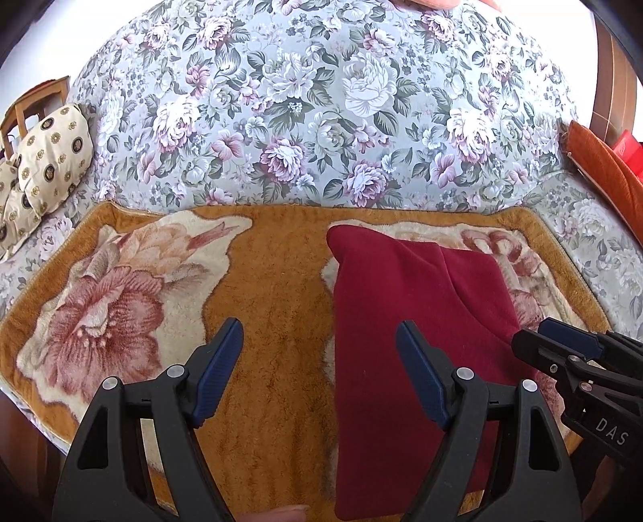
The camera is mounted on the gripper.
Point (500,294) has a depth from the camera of 19.6 centimeters.
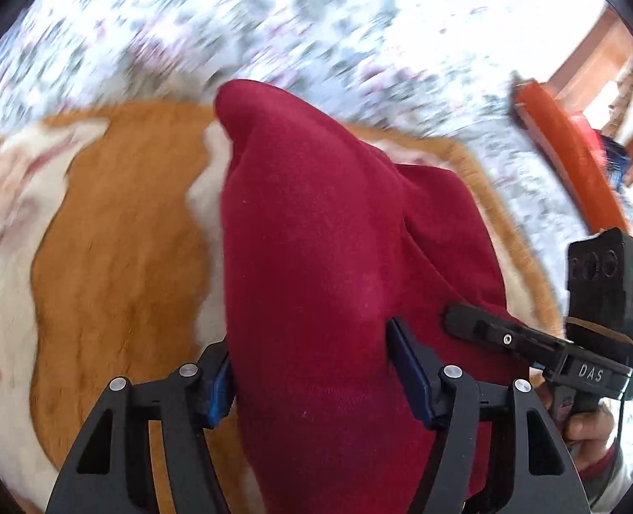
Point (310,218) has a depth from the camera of 9.2 centimeters.
